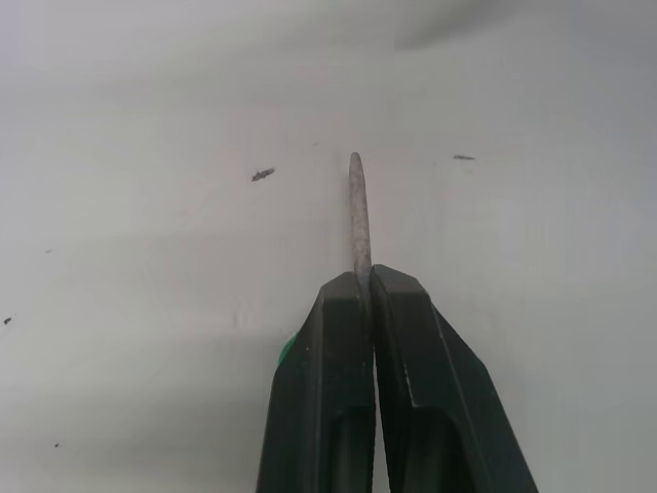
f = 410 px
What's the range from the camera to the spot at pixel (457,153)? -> Around 13 cm.
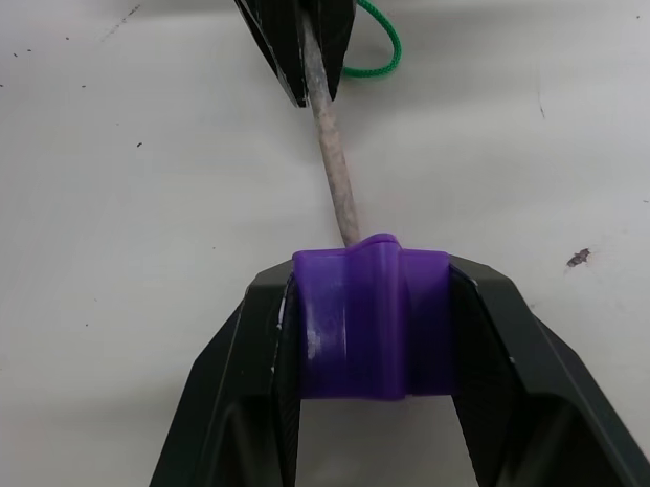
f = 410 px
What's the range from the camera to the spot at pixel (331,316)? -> Around 8 cm.
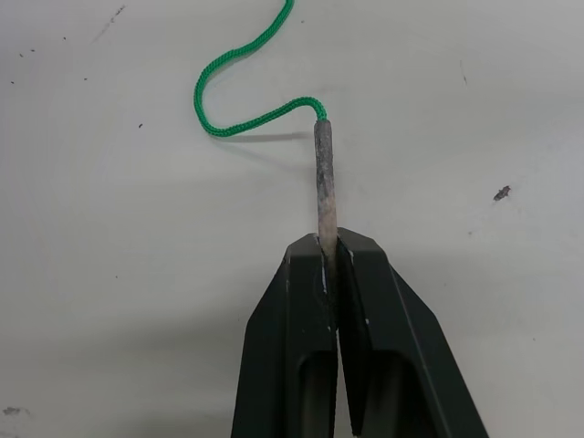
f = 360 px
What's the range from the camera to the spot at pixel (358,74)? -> Around 12 cm.
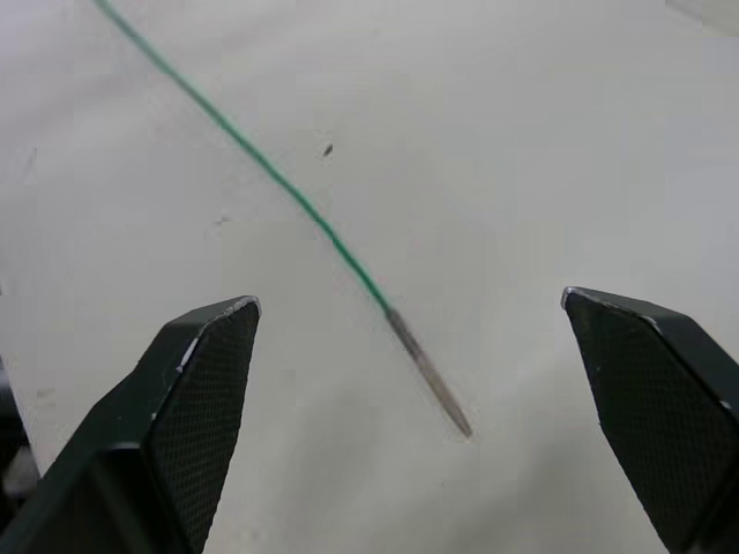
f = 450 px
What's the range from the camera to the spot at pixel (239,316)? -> Around 9 cm.
